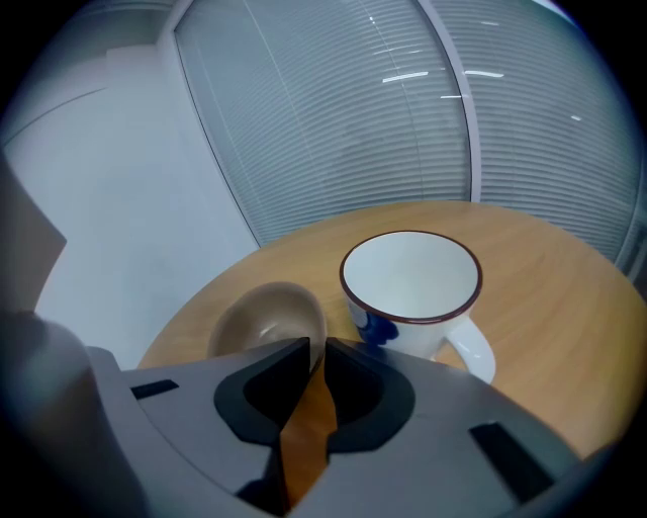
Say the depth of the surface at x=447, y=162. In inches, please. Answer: The surface at x=447, y=162 appears at a camera distance of 12.9 inches.
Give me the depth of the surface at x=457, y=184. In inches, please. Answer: From the lens, the surface at x=457, y=184 is about 13.7 inches away.
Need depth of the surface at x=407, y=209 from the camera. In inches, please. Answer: The z-distance from the camera to the surface at x=407, y=209 is 14.2 inches.
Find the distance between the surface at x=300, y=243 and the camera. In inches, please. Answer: The depth of the surface at x=300, y=243 is 15.1 inches.
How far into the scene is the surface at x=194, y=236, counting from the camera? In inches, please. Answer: The picture puts the surface at x=194, y=236 at a depth of 26.1 inches.
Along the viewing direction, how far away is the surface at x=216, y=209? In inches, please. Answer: In camera coordinates, the surface at x=216, y=209 has a depth of 27.9 inches.
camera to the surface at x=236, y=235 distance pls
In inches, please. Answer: The surface at x=236, y=235 appears at a camera distance of 31.5 inches.
